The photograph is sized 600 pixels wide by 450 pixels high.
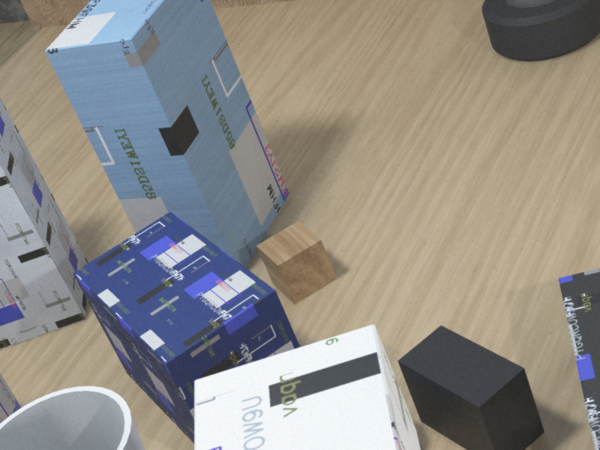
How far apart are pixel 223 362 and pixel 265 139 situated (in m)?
0.236

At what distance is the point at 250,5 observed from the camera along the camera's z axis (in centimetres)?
115.2

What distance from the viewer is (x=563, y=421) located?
62.1 centimetres

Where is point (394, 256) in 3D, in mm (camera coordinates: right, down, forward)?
(57, 19, 774)

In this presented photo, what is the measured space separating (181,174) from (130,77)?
2.72 inches

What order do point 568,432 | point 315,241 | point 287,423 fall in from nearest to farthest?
point 287,423
point 568,432
point 315,241

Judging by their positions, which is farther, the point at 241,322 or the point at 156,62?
the point at 156,62

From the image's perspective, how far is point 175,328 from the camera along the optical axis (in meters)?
0.648

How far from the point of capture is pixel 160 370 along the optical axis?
0.654 m

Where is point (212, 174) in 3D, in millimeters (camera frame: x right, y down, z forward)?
(-53, -31, 785)

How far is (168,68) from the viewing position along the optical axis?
747mm

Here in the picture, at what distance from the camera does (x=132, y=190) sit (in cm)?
79.2

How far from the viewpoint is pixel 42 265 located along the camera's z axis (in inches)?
31.64

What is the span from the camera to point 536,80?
0.884m

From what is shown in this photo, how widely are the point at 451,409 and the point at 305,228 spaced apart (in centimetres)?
19.6

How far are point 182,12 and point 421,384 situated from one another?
27.8cm

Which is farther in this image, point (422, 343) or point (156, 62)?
point (156, 62)
